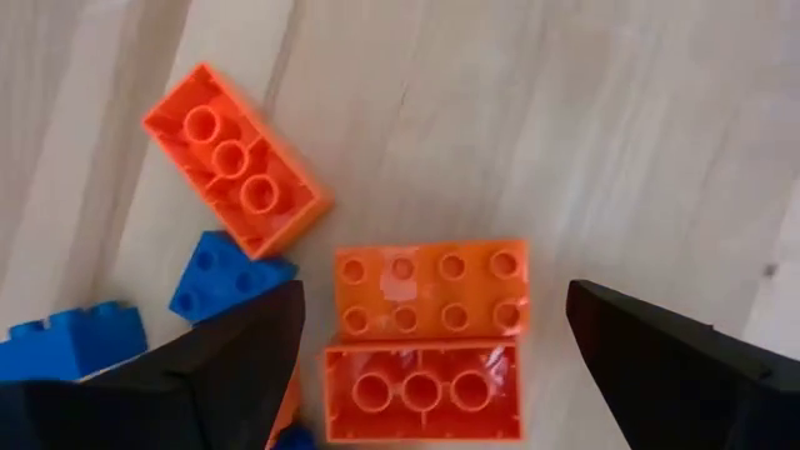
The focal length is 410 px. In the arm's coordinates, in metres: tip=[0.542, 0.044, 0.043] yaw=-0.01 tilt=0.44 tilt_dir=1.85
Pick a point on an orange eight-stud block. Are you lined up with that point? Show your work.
Orange eight-stud block: pixel (429, 290)
Spot straight below the gripper: (446, 288)
Error right in the picture ≈ -0.005 m
Error up in the picture ≈ 0.000 m
Picture right, in the arm's axes = (cos(yaw), sin(yaw)) = (cos(-0.01), sin(-0.01)) = (1.000, -0.010)
Picture up, in the arm's axes = (-sin(yaw), cos(yaw)) = (0.010, 1.000)
Move = error right × picture right + error up × picture up = -0.005 × (1.000, -0.010) + 0.000 × (0.010, 1.000) = (-0.005, 0.000) m
Target = tip + move = (0.542, 0.044) + (-0.005, 0.000) = (0.537, 0.044) m
Distance to move = √((-0.005)² + 0.000²) = 0.005 m
Lined up (within 0.02 m)? 0.005 < 0.02, so yes
